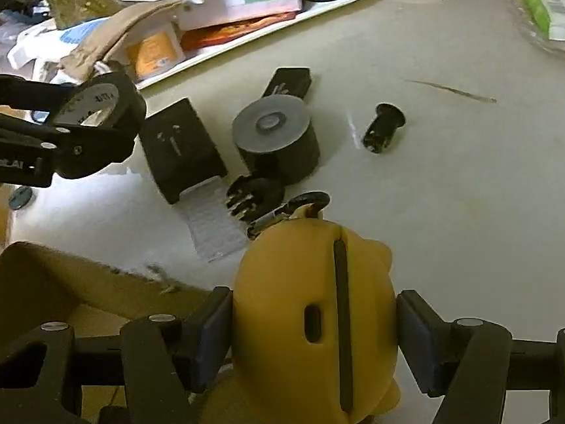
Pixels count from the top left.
If the grey tape roll tows the black cylinder plug behind it, which way is the pair heading in the image, right or left?
1) left
2) right
1)
A gripper sweeps horizontally across the image from the left edge to the right edge. Which does it pass first, the black cylinder plug or the grey tape roll?
1) the grey tape roll
2) the black cylinder plug
1)
